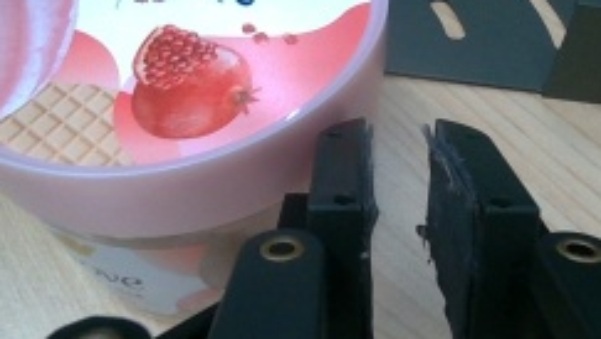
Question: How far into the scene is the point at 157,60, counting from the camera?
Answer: The z-distance from the camera to the point at 157,60 is 10.2 centimetres.

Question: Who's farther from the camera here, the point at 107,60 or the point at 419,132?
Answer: From the camera's viewpoint, the farther of the point at 107,60 and the point at 419,132 is the point at 419,132.

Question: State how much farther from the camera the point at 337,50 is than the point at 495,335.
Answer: The depth of the point at 337,50 exceeds that of the point at 495,335 by 2.1 centimetres.

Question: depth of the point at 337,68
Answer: The estimated depth of the point at 337,68 from the camera is 9.0 centimetres.

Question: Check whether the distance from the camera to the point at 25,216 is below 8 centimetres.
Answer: No

